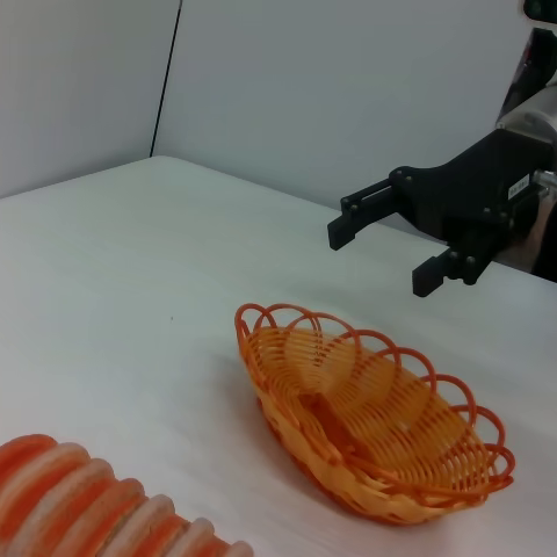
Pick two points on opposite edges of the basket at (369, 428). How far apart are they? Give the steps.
True size ≈ 15.8 cm
Edges: (237, 332), (484, 499)
Size in pixels = √((484 - 237)² + (499 - 332)²) = 298 px
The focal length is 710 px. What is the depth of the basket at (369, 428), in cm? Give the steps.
Depth = focal length · true size / size in pixels = 710 · 15.8 / 298 = 37.6 cm
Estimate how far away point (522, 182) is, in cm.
42.4
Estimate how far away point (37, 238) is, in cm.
57.2
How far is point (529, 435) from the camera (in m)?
0.45
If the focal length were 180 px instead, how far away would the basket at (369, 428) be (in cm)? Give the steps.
Depth = focal length · true size / size in pixels = 180 · 15.8 / 298 = 9.5 cm
